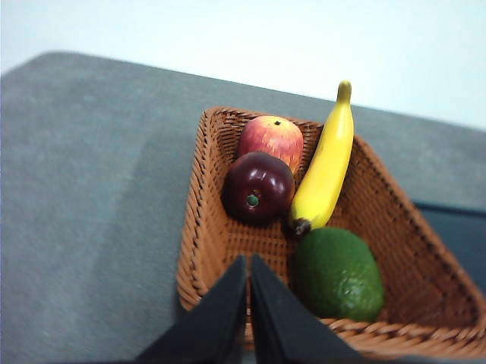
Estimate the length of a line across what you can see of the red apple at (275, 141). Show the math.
Real span ≈ 6.5 cm
Edges: (242, 130), (302, 150)
Apparent span = √((302 - 242)² + (150 - 130)²) = 63 px
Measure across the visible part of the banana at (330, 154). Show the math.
Real span ≈ 3.8 cm
Edges: (315, 148), (349, 162)
Apparent span = √((349 - 315)² + (162 - 148)²) = 37 px
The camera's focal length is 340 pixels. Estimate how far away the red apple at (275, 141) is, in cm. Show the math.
Distance = focal length × real span / apparent span = 340 × 6.5 / 63 = 35.1 cm
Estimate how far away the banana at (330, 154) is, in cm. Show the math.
Distance = focal length × real span / apparent span = 340 × 3.8 / 37 = 34.9 cm
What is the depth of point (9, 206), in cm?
28.5
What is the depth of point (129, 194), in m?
0.333
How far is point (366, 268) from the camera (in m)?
0.227
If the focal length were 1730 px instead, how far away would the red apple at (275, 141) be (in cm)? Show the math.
Distance = focal length × real span / apparent span = 1730 × 6.5 / 63 = 178.5 cm
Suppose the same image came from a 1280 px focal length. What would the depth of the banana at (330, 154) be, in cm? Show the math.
Distance = focal length × real span / apparent span = 1280 × 3.8 / 37 = 131.5 cm
